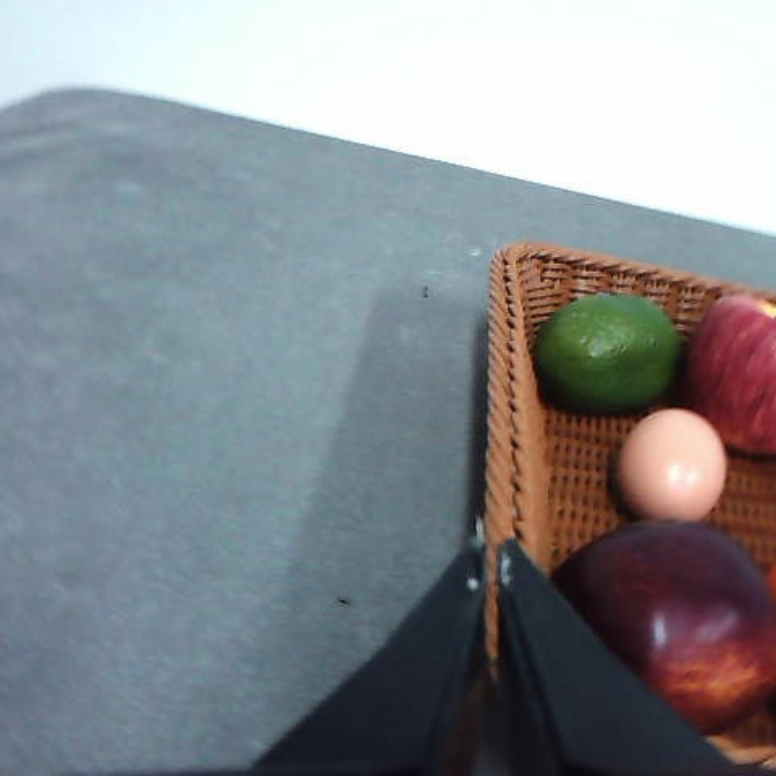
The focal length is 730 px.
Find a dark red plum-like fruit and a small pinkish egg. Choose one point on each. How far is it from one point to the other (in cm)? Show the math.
Dark red plum-like fruit: pixel (684, 615), depth ≈ 19.4 cm
Small pinkish egg: pixel (671, 464), depth ≈ 28.8 cm
Offset in the image plane ≈ 3.5 cm
Depth offset = 28.8 - 19.4 = 9.4 cm
Distance = √(offset in the image plane² + depth offset²) = √(3.5² + 9.4²) = 10.0 cm
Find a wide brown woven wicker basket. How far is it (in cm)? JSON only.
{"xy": [518, 403], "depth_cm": 26.2}
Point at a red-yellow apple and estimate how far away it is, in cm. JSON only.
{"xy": [767, 372], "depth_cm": 33.2}
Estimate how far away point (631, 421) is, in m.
0.372
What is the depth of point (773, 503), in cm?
34.4
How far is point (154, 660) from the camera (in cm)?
22.2
